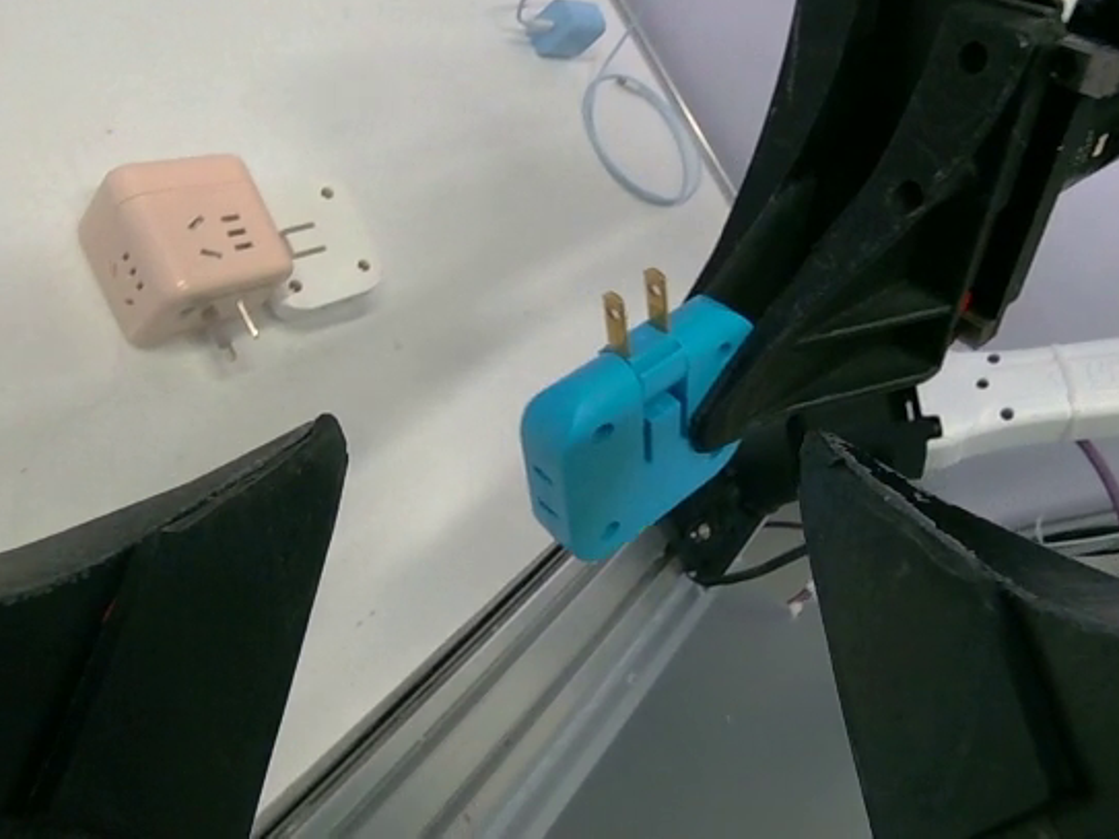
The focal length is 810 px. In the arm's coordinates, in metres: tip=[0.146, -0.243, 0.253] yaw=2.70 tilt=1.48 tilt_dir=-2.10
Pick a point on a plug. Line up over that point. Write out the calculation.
Plug: pixel (613, 462)
Going straight down, the gripper lands at: (146, 646)
Error right in the picture ≈ 0.034 m
Error up in the picture ≈ 0.016 m
Picture right, in the arm's axes = (cos(yaw), sin(yaw)) = (cos(2.70), sin(2.70)) = (-0.904, 0.427)
Picture up, in the arm's axes = (-sin(yaw), cos(yaw)) = (-0.427, -0.904)
Move = error right × picture right + error up × picture up = 0.034 × (-0.904, 0.427) + 0.016 × (-0.427, -0.904) = (-0.038, 0.000) m
Target = tip + move = (0.146, -0.243) + (-0.038, 0.000) = (0.108, -0.243) m
Length of the move = √((-0.038)² + 0.000²) = 0.038 m
Lined up to begin with (within 0.02 m)? 0.038 ≥ 0.02, so no
